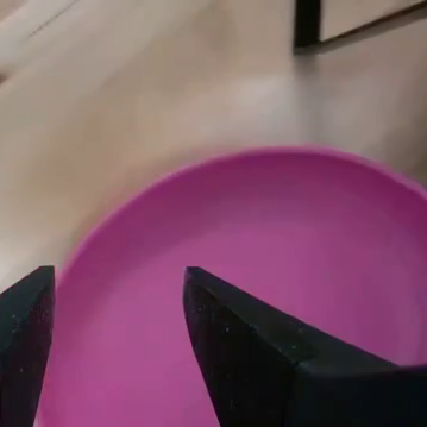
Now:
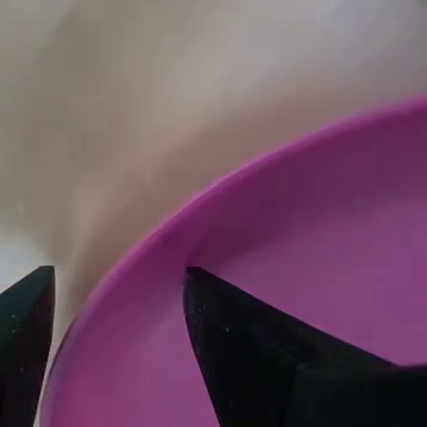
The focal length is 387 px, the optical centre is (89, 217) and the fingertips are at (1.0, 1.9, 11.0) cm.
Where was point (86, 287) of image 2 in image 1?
[67, 254]
